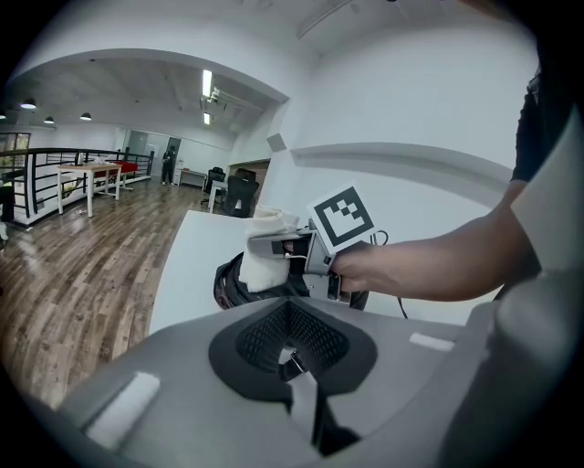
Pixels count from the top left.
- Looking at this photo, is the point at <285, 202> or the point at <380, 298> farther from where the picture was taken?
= point at <285, 202>
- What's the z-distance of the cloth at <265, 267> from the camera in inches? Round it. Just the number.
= 9
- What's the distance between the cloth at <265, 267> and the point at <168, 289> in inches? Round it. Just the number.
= 9
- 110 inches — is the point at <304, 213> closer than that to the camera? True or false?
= true
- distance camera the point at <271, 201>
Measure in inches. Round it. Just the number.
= 64
